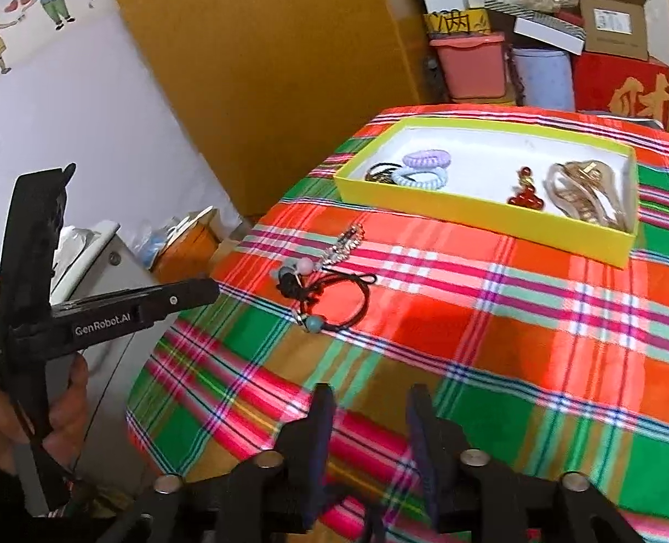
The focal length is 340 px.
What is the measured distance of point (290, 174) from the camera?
1.10 m

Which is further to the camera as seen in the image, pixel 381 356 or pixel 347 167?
pixel 347 167

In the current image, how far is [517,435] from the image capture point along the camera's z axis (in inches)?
5.58

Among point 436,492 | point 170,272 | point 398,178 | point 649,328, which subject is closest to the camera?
point 436,492

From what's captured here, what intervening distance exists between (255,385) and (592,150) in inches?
15.05

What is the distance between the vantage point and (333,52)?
0.72 metres

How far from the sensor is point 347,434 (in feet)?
0.59

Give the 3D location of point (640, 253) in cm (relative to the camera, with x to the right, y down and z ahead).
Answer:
(23.1, -2.3, 17.8)

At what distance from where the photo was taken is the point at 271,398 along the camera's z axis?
219 mm

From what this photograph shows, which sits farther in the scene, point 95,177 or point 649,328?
point 95,177

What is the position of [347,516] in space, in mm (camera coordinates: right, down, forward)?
(4, 130, 146)

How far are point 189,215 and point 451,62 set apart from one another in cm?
93.3

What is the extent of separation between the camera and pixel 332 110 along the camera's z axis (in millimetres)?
861

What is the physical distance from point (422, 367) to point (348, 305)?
8.0cm

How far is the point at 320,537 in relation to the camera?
0.465 feet

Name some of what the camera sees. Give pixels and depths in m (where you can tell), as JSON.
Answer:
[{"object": "tray", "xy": [480, 206], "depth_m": 0.238}, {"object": "pale blue coil tie", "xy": [420, 179]}, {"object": "red charm", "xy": [525, 197], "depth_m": 0.227}]

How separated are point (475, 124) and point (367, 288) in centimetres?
24.3

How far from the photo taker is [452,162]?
338 millimetres
